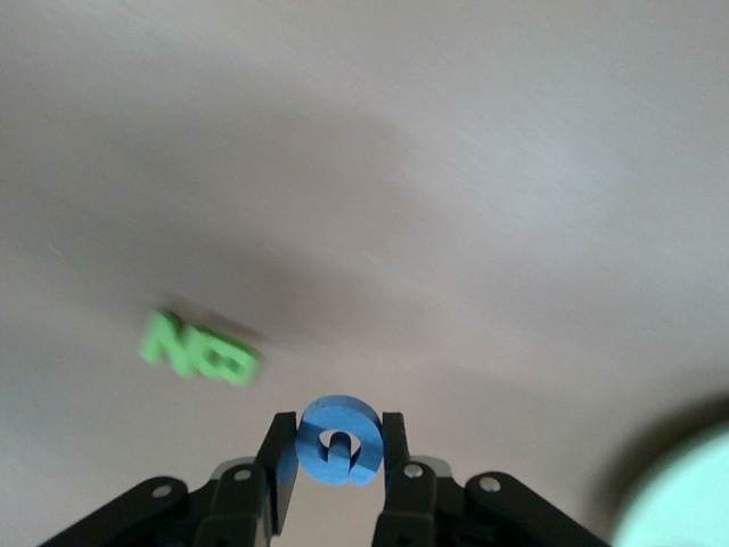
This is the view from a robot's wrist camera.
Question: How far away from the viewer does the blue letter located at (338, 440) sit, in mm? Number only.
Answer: 148

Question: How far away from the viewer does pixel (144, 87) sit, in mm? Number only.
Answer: 215

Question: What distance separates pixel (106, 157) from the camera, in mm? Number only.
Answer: 226

